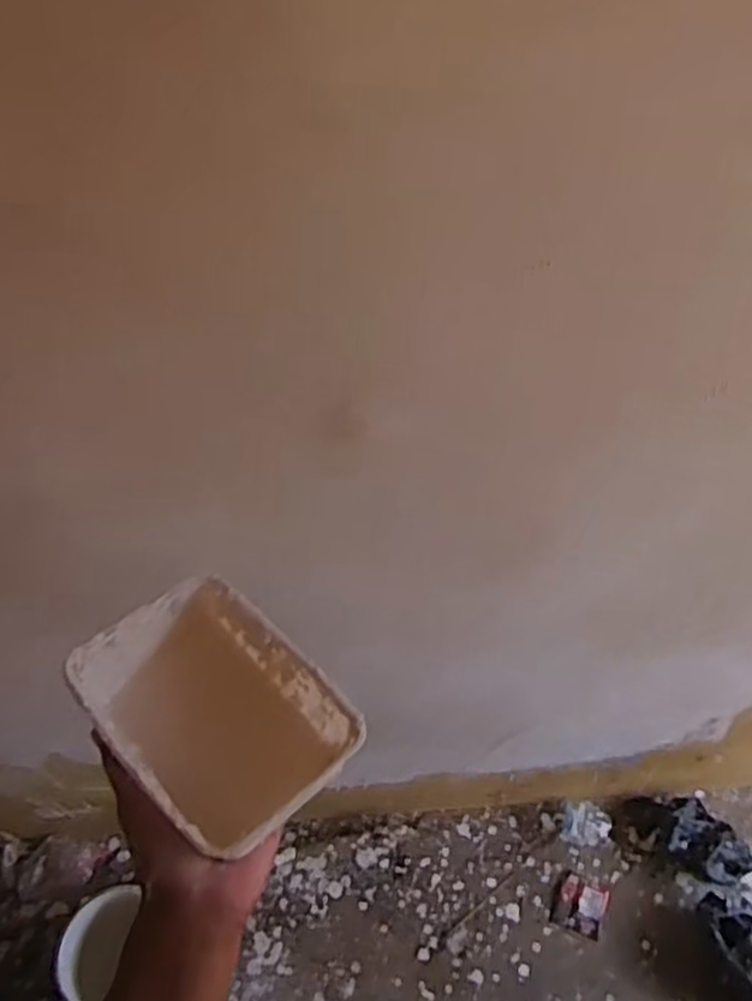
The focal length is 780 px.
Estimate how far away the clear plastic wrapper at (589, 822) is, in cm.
146.1
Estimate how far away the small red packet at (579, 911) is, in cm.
141.0
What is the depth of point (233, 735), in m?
0.47
